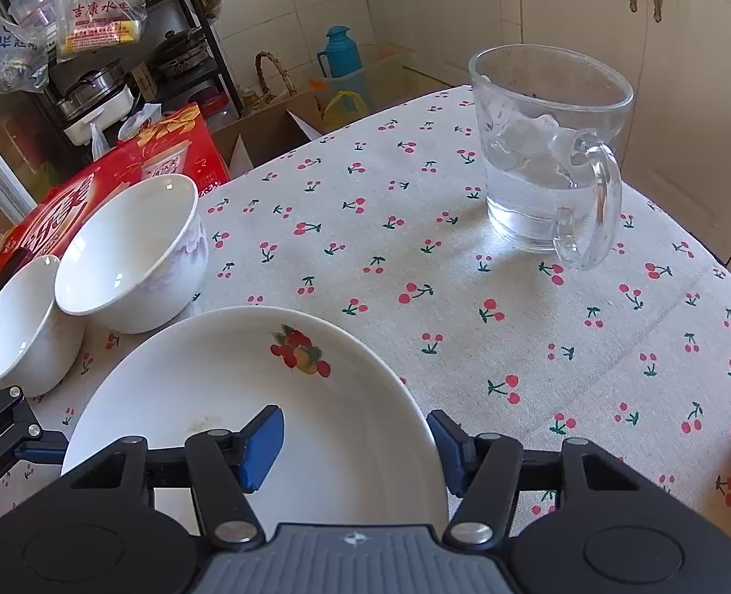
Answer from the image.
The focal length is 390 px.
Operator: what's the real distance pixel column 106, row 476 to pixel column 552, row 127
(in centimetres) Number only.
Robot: 19.0
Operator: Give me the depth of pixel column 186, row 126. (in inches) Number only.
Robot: 18.9
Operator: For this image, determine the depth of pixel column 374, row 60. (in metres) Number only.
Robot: 1.399
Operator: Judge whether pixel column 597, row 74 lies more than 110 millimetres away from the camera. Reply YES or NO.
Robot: YES
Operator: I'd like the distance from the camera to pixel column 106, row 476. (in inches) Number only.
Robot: 2.7
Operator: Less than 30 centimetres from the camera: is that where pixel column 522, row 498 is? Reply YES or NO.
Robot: YES
